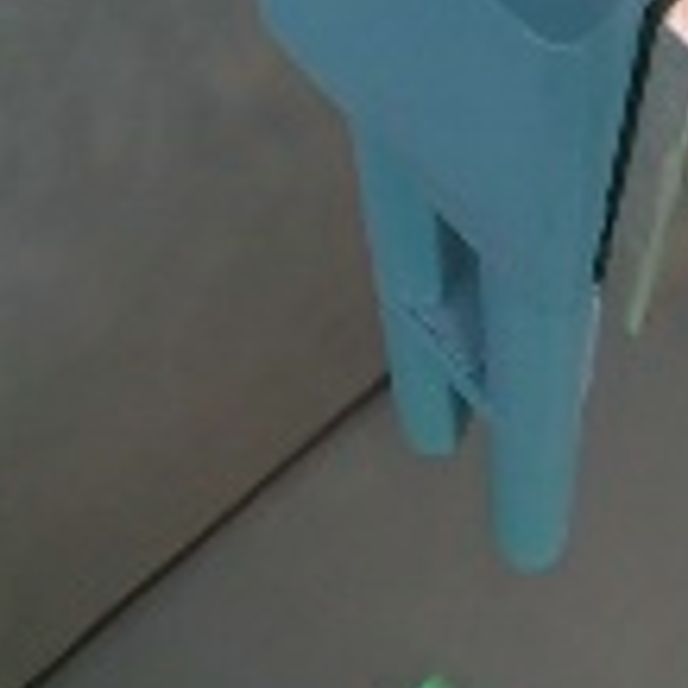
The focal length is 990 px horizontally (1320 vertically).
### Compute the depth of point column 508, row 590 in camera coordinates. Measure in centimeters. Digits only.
47

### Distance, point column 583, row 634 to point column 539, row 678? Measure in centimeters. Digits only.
3

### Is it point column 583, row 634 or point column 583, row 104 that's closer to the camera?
point column 583, row 104

